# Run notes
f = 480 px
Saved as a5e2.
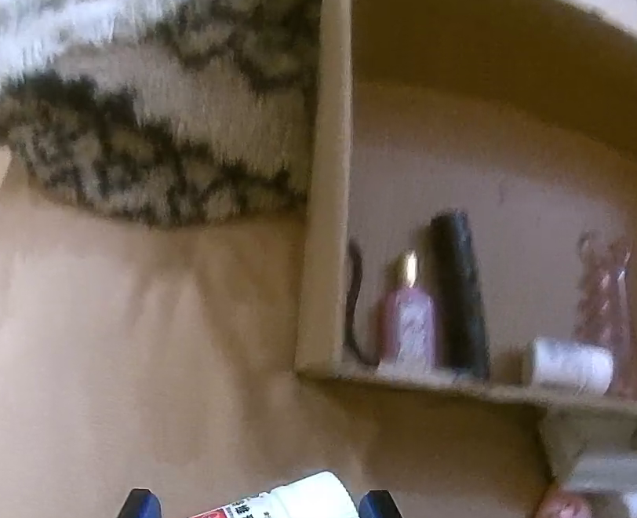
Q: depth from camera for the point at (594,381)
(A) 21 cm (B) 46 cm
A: (A)
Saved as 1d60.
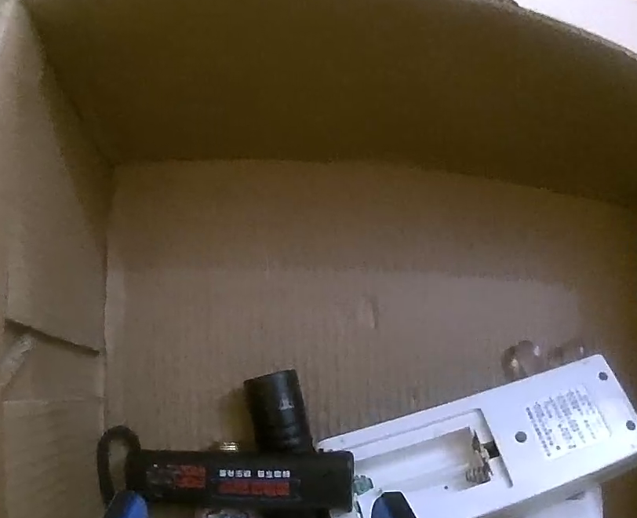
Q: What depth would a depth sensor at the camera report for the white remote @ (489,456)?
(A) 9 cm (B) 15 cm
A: (B)
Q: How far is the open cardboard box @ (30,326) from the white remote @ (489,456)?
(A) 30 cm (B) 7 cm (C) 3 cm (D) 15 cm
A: (D)
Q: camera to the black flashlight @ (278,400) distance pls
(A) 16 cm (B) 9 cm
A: (A)
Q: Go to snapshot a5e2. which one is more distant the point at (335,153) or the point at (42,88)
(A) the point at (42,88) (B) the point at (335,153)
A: (A)
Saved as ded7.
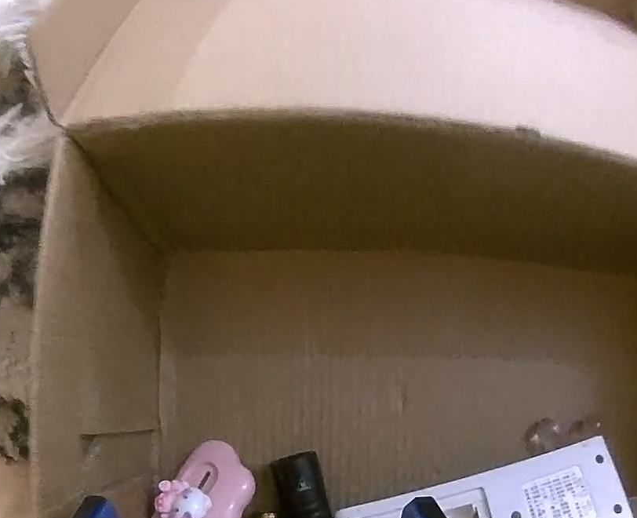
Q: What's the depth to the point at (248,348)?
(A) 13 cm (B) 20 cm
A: (B)
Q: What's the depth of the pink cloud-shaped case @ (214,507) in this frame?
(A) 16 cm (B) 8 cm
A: (A)
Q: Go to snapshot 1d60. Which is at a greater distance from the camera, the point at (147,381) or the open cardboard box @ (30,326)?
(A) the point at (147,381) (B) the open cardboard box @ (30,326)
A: (A)
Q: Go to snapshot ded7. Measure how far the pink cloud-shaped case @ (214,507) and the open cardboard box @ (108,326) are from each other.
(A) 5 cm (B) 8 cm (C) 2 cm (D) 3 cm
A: (B)
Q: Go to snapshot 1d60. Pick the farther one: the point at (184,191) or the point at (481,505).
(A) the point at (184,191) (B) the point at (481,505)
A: (A)
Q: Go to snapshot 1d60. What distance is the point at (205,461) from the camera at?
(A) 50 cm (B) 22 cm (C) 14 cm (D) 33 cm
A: (C)
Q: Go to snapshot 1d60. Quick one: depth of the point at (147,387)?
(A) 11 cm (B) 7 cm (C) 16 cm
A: (C)
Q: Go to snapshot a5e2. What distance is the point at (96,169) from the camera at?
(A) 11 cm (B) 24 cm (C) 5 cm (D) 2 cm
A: (B)
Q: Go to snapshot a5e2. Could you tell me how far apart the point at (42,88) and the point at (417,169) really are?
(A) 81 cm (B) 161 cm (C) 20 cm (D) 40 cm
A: (C)
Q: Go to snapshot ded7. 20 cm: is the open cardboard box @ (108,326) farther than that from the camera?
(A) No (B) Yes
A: (A)
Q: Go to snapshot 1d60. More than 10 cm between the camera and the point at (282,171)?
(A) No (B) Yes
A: (B)
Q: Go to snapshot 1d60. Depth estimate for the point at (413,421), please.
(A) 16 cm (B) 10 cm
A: (A)
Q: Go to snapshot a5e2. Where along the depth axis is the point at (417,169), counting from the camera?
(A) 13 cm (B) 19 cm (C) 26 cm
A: (C)
